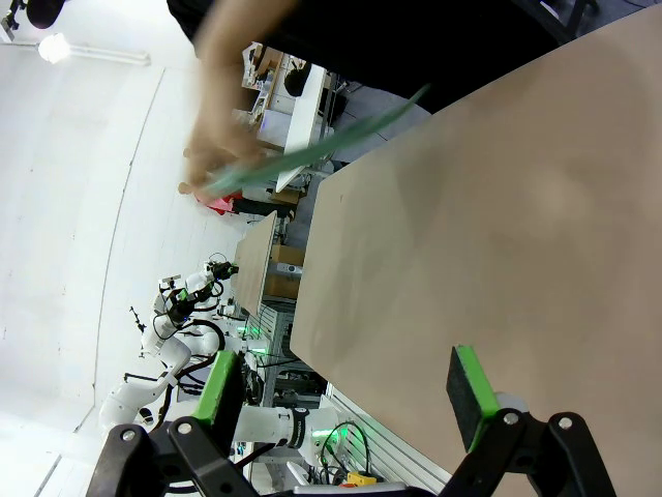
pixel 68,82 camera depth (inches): 155
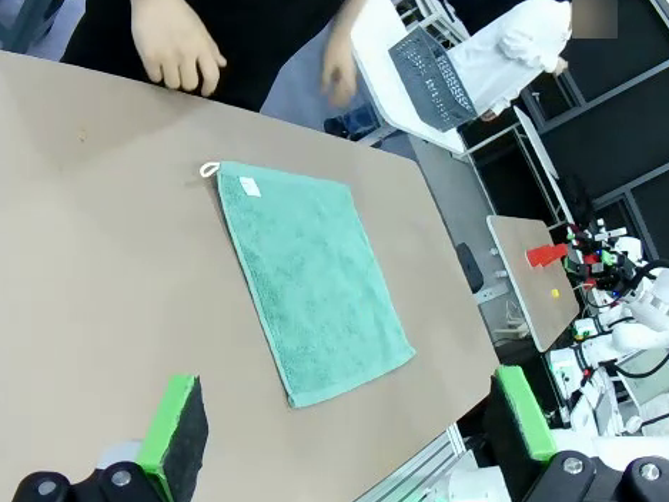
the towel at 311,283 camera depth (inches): 29
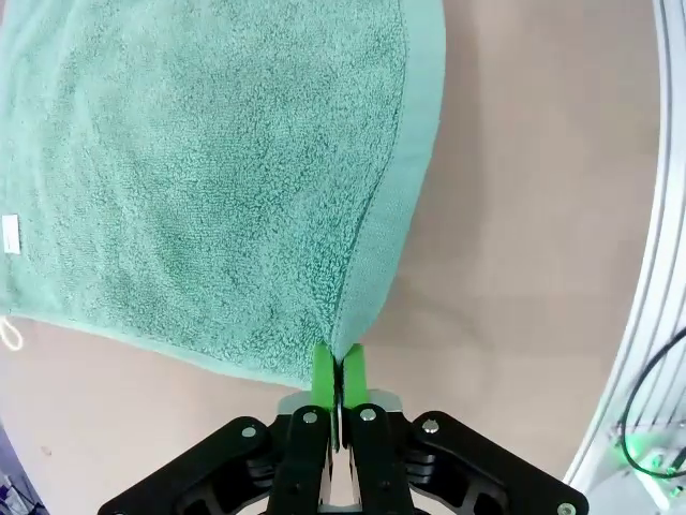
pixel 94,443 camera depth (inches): 11
